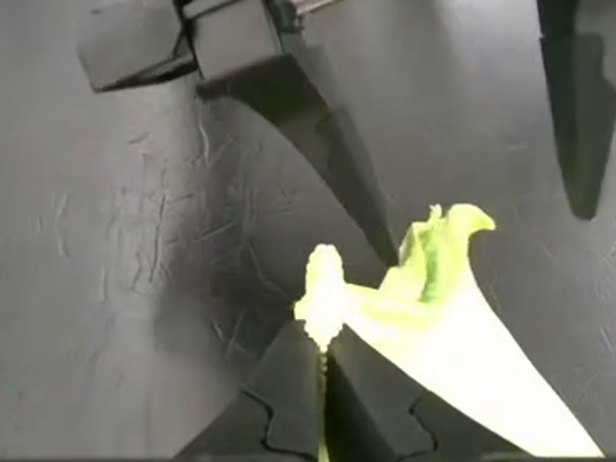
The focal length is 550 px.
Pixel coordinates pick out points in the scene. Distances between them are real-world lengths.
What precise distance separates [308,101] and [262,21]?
0.025 m

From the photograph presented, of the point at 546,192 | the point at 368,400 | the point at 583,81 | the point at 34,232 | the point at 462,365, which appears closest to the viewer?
the point at 368,400

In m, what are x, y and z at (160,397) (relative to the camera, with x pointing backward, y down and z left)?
(-0.181, 0.057, 0.051)

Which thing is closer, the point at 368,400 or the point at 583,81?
the point at 368,400

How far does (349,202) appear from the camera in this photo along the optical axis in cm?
17.1

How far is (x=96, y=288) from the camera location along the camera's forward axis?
200mm

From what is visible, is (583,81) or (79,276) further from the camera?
(79,276)

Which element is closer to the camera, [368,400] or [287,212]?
[368,400]

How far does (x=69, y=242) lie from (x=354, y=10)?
0.205m

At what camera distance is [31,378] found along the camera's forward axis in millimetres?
178

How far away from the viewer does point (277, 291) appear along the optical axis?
0.209 metres

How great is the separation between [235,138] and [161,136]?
3.4cm

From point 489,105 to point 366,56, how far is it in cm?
6.7

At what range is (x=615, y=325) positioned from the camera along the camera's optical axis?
220mm

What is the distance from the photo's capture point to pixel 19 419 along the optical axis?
170 mm

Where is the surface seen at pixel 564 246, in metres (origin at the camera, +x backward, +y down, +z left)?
(-0.238, 0.007, -0.108)

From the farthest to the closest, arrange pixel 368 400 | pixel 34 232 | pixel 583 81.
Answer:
pixel 34 232 → pixel 583 81 → pixel 368 400

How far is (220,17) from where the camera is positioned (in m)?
0.147

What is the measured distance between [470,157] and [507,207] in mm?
31

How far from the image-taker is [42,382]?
17.8 centimetres

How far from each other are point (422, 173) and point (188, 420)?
0.148 metres

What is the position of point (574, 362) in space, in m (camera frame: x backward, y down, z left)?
(-0.209, 0.049, -0.100)

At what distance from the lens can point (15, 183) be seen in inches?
8.68
